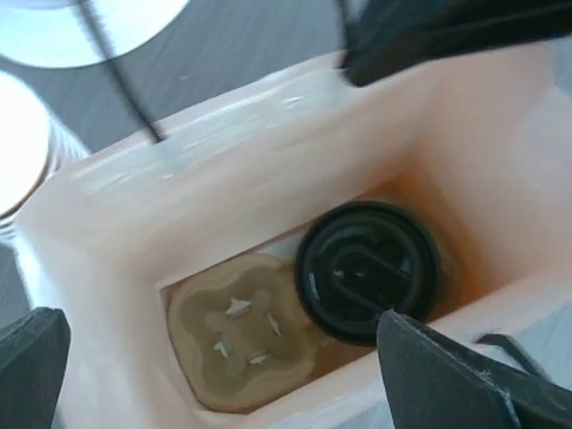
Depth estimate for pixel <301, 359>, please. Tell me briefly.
Estimated at 0.397 metres.
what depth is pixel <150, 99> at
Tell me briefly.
Around 0.483 metres.
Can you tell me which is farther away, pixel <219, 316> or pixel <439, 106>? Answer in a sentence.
I think pixel <219, 316>.
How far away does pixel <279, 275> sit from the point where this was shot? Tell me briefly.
Roughly 0.411 metres.
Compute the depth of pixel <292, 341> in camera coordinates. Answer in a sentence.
I'd estimate 0.401 metres.
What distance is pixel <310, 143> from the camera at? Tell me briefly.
0.278 metres, roughly.
